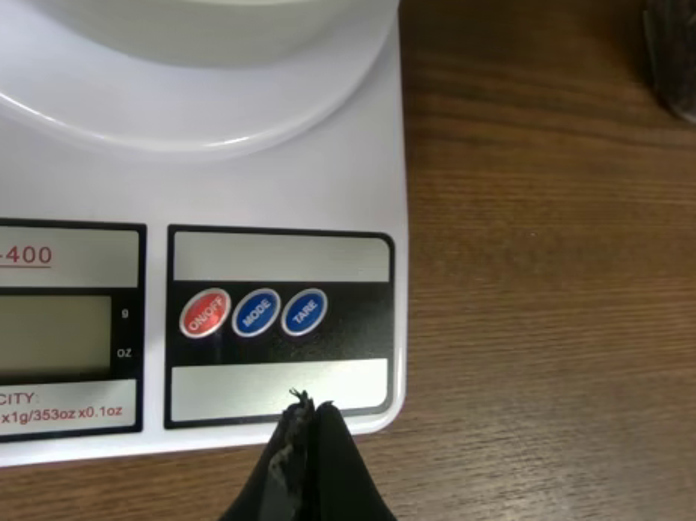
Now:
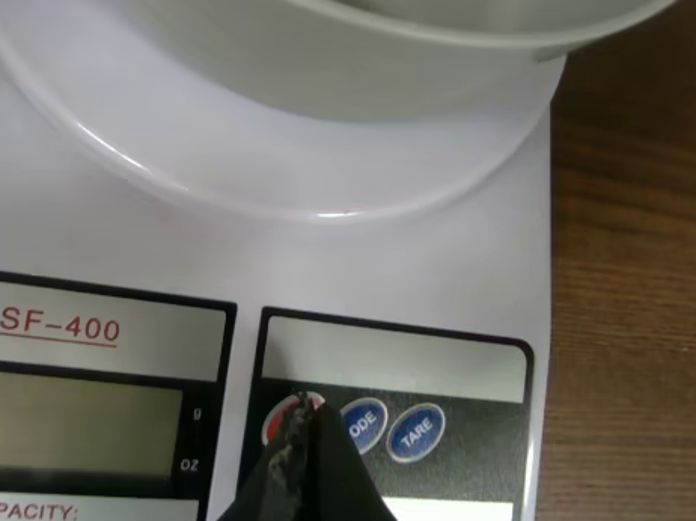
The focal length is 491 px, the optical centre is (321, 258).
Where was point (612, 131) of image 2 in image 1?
[466, 59]
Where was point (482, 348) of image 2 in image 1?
[352, 242]
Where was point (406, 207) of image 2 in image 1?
[272, 133]
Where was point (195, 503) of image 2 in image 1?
[132, 381]
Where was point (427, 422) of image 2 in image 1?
[312, 303]
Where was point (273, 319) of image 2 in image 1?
[178, 234]
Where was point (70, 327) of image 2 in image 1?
[9, 255]
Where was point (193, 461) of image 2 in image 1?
[127, 350]
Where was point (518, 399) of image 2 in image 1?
[385, 279]
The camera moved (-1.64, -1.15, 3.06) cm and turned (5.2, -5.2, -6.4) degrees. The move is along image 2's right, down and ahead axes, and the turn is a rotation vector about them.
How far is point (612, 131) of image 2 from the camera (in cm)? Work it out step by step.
Same point in image 1: (466, 59)
Lens distortion: small
Corrected for the turn = (466, 59) rotated by (-5.2, 5.2, 6.4) degrees = (530, 123)
Disparity in x = 530 - 612 = -82 px
Pixels from centre = 530 - 321 = 209 px
Depth = (focal length * move right - pixels from centre * move ahead) / disparity = (491 * (-1.64) - 209 * 3.06) / (-82) = (-805.24 - 639.54) / (-82) = -1444.78 / (-82) = 17.6 cm
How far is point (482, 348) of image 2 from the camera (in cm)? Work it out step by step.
Same point in image 1: (352, 242)
Lens distortion: small
Corrected for the turn = (352, 242) rotated by (-5.2, 5.2, 6.4) degrees = (396, 293)
Disparity in x = 396 - 482 = -86 px
Pixels from centre = 396 - 321 = 75 px
Depth = (focal length * move right - pixels from centre * move ahead) / disparity = (491 * (-1.64) - 75 * 3.06) / (-86) = (-805.24 - 229.5) / (-86) = -1034.74 / (-86) = 12.0 cm
